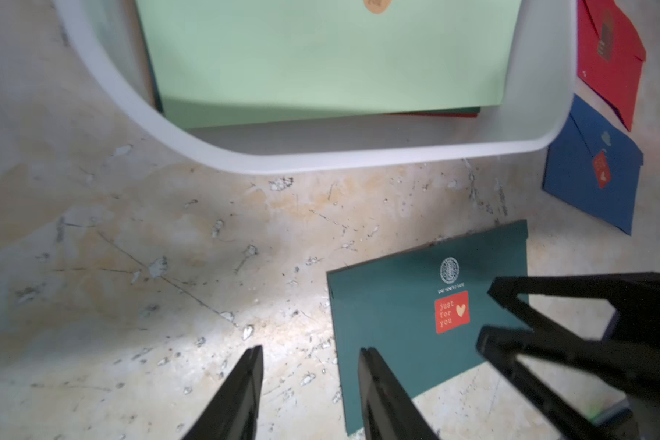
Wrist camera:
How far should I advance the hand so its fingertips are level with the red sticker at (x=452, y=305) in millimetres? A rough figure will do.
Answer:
It's 92 millimetres.
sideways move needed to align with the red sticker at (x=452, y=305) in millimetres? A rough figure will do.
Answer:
Approximately 116 millimetres right.
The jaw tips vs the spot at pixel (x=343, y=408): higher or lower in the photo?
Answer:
The jaw tips are higher in the photo.
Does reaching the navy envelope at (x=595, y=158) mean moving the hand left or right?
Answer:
That's right.
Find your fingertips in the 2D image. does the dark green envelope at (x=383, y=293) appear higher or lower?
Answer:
In the 2D image, the dark green envelope at (x=383, y=293) appears higher than the fingertips.
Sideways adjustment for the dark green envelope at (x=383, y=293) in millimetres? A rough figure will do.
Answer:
Maybe 50 millimetres right.
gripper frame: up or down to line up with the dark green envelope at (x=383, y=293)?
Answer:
It's down.
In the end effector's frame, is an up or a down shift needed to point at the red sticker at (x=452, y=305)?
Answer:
Go down.
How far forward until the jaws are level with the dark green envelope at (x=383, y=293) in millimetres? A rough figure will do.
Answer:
Around 76 millimetres to go.
